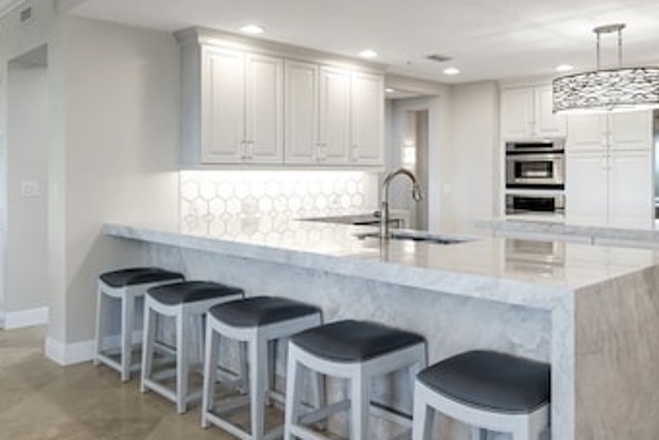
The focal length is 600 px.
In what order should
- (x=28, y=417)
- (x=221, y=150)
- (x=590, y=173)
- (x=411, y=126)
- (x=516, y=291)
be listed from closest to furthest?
(x=516, y=291)
(x=28, y=417)
(x=221, y=150)
(x=590, y=173)
(x=411, y=126)

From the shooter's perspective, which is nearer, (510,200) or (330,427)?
(330,427)

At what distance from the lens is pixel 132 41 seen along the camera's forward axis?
444 centimetres

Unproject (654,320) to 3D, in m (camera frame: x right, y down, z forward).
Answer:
(1.19, 0.37, 2.08)

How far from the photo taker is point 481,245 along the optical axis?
8.73 feet

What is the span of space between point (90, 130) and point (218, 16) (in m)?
1.15

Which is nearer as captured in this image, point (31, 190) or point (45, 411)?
point (45, 411)

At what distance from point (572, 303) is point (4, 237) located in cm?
486

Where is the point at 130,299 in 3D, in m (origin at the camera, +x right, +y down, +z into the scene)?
(-1.17, 0.47, 3.85)

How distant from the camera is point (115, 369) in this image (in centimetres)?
417

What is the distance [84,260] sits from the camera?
433 cm

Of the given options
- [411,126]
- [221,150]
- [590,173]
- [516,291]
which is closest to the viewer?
[516,291]

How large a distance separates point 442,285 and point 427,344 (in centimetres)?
57

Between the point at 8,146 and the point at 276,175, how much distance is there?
208cm

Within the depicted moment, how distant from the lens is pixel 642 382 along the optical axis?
6.67ft

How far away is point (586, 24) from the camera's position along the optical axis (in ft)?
13.0

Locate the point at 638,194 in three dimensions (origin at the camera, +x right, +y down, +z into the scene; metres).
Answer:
(3.06, -0.24, 5.58)

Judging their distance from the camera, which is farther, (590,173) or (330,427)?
(590,173)

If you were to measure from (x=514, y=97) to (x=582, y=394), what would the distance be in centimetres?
535

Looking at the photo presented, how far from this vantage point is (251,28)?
4447mm

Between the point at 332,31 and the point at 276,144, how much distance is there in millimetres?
1071

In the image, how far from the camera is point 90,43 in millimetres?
4222

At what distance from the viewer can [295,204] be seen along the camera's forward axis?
5.61 m
